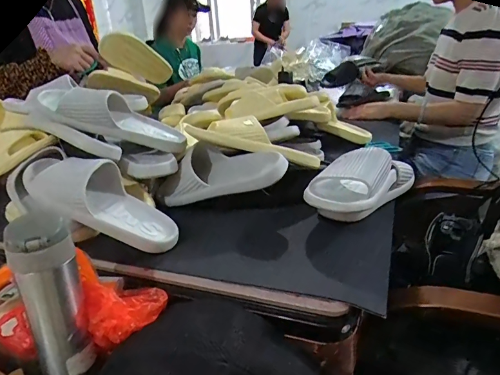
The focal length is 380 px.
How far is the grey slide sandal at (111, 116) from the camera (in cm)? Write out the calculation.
Opposite edges: (36, 99), (185, 137)
Physical size ≈ 27.8 cm
Apparent size = sqrt((185 - 36)^2 + (137 - 99)^2) = 154 px
Depth = focal length * physical size / apparent size = 380 * 27.8 / 154 = 68.6 cm
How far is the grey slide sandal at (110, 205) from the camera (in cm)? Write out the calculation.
Opposite edges: (35, 175), (178, 238)
Physical size ≈ 24.2 cm
Apparent size = sqrt((178 - 35)^2 + (238 - 175)^2) = 156 px
Depth = focal length * physical size / apparent size = 380 * 24.2 / 156 = 58.9 cm
